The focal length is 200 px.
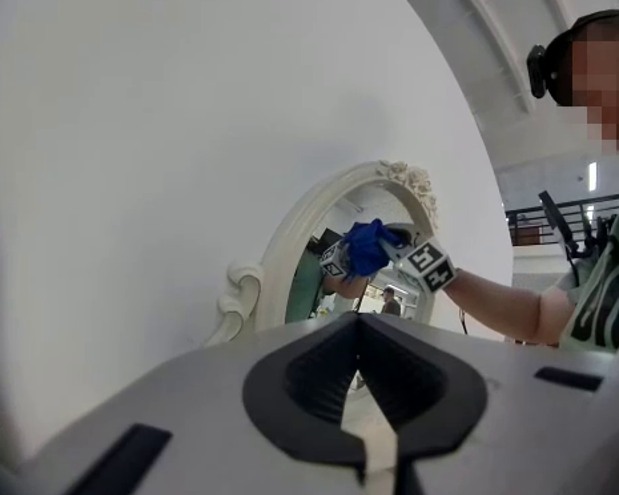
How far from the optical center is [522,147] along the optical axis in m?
2.672

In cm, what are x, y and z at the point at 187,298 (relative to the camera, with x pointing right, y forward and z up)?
(-19.6, 31.2, -8.4)

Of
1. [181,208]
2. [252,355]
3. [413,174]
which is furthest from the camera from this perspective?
[413,174]

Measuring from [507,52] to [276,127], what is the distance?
205.84 inches

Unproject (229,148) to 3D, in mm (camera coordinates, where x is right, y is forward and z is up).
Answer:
(-148, 329, 169)

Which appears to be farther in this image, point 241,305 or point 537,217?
point 537,217

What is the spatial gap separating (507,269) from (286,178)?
6.063ft

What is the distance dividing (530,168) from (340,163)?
6.098m

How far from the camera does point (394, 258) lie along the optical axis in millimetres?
391

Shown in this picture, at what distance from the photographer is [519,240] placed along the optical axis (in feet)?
8.142

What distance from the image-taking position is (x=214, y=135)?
317 millimetres

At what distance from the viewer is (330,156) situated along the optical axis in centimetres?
41.9

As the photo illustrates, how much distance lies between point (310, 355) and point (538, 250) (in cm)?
421.4

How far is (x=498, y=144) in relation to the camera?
3102 mm

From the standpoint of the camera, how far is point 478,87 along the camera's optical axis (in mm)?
2417

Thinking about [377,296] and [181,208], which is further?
[377,296]

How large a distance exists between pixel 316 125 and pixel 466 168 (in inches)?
35.14

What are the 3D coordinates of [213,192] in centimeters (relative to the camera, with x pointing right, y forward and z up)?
(-16.3, 32.5, 8.7)

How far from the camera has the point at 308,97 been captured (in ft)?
1.275

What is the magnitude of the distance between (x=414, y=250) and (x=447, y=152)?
2.265ft

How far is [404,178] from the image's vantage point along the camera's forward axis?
0.468 metres

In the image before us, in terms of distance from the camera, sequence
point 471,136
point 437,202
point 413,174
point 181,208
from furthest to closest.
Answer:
1. point 471,136
2. point 437,202
3. point 413,174
4. point 181,208
